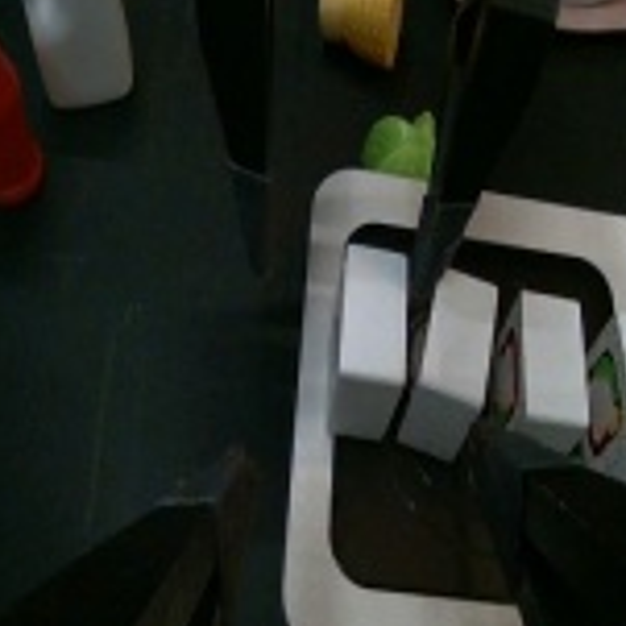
Input: Do you have the white tray in sight?
Output: Yes.
Input: How far is the white bottle from where the picture was taken? Use m. Answer "missing" if you can't see it.
Output: 0.280 metres.
